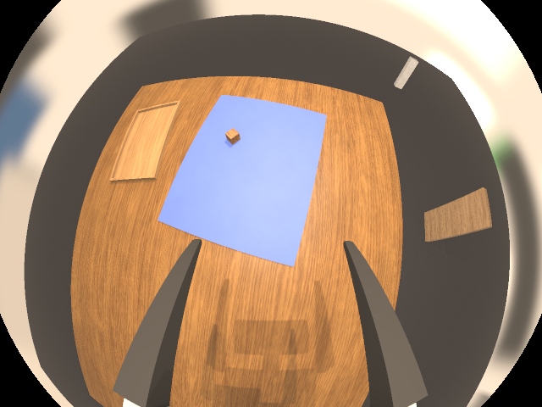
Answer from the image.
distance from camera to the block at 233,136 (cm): 34.8
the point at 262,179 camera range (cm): 34.4
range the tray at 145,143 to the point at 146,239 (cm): 24.6
